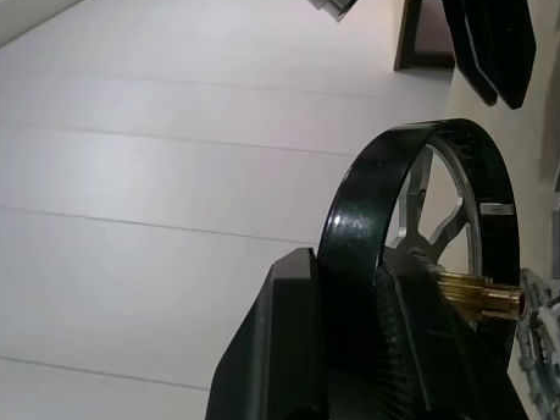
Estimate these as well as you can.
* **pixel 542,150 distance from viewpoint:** 272 mm
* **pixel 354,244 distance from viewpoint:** 88 mm
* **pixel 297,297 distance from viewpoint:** 72 mm
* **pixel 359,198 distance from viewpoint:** 94 mm
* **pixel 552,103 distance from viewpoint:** 261 mm
